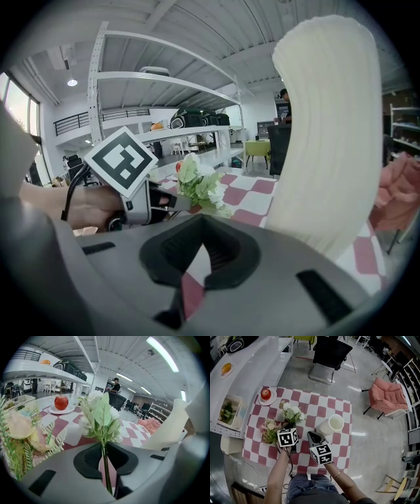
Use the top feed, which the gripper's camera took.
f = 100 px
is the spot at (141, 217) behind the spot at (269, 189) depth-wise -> no
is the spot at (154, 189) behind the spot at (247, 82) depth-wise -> no
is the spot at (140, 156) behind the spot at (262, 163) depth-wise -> no
